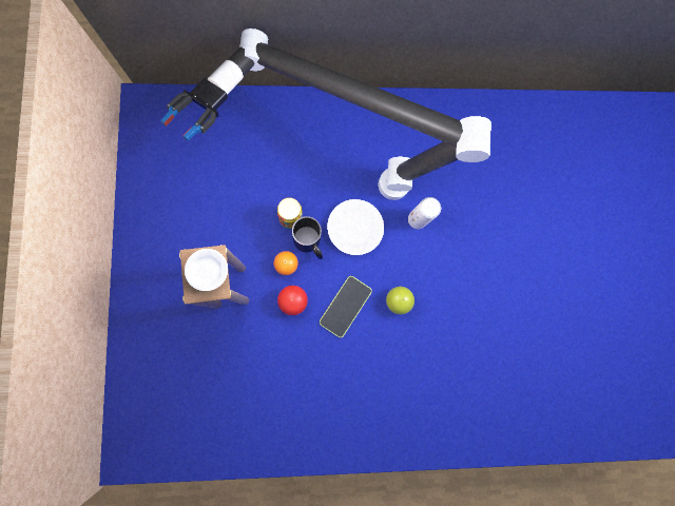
Comparing the bowl located at <206, 270> with the plate located at <355, 227>, the nearer to the camera is the bowl.
Along the camera's viewing axis, the jar located at <289, 212> is 1090mm out.
From where the picture was taken, the spot at pixel <231, 275> is about 1158mm away.
Of the mug located at <307, 235> and the spot at pixel <198, 286>, the one with the larger depth is the mug located at <307, 235>.
